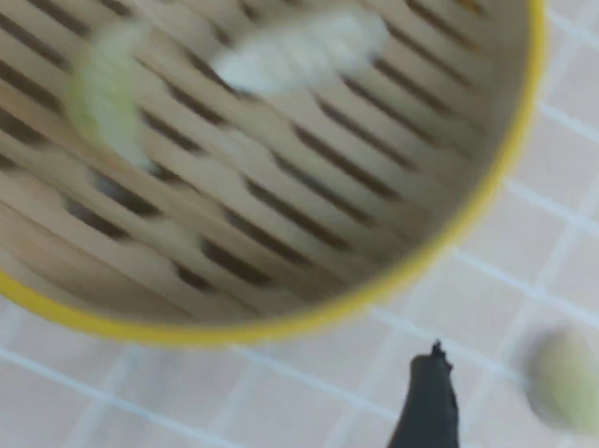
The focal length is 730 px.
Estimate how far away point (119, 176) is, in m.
0.27
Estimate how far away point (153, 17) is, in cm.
26.9
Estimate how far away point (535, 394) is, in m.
0.33
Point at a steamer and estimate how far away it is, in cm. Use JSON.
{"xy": [204, 332], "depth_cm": 24.4}
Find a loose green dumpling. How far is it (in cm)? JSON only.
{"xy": [570, 384], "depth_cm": 32.4}
